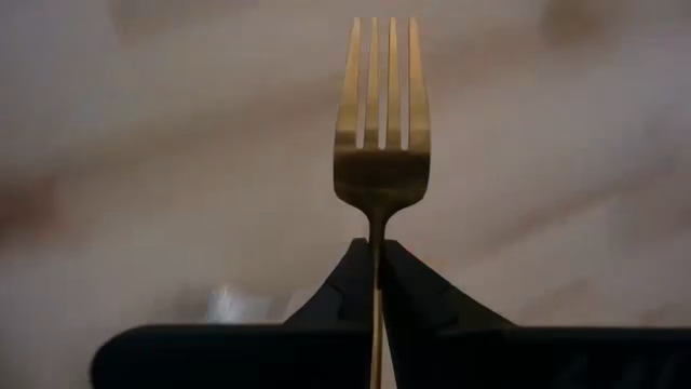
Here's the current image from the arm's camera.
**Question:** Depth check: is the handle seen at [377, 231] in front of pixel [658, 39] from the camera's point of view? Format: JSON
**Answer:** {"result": true}

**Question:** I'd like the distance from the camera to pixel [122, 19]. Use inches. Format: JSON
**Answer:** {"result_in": 7}

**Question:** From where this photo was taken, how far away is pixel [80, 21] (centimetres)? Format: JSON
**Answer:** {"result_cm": 18}

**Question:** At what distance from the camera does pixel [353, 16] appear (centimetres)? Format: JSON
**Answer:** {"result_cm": 21}

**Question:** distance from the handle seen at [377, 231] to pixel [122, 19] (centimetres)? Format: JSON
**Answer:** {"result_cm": 19}

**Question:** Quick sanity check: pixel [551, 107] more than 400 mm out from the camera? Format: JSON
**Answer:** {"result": false}

